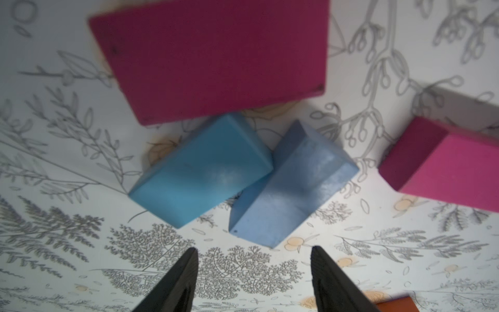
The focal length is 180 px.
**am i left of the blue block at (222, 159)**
Nope.

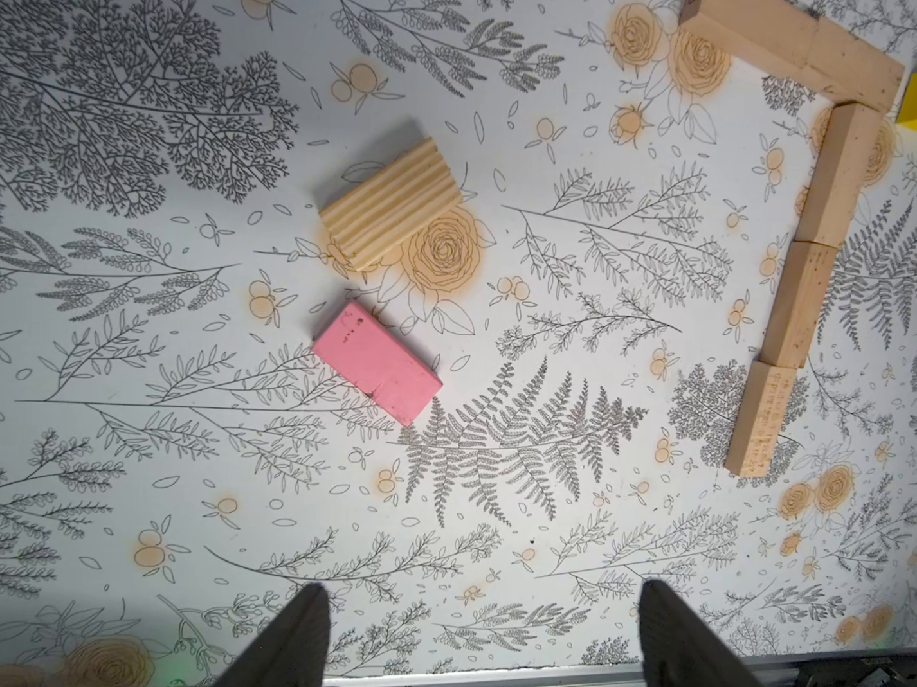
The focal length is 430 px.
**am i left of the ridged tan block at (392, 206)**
Nope.

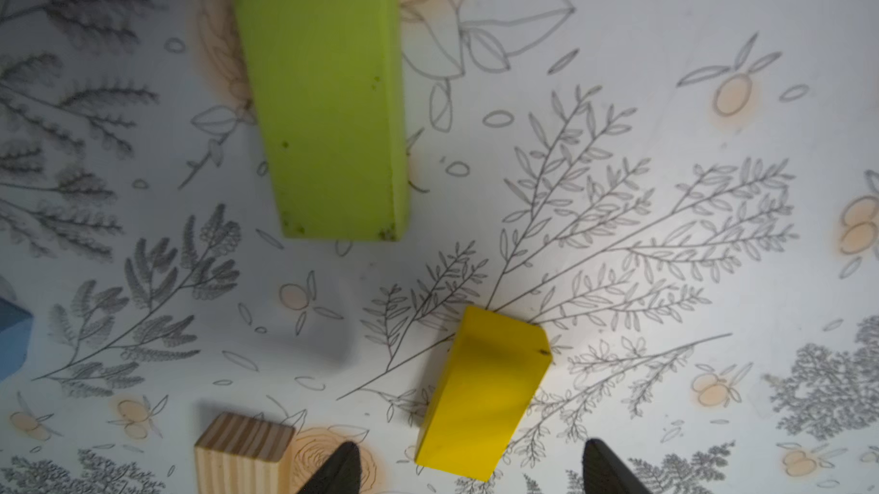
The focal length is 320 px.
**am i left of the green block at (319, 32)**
Nope.

